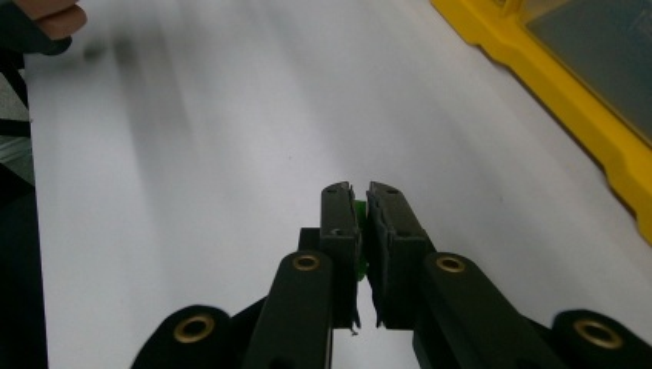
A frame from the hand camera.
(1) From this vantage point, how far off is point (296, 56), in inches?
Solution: Around 9.5 in.
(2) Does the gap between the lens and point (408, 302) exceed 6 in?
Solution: Nope.
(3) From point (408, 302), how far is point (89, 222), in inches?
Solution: Around 8.7 in.
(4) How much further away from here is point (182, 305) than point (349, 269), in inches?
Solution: Around 4.3 in.
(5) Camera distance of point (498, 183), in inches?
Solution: Around 7.2 in.
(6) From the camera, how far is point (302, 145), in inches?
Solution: Around 8.3 in.
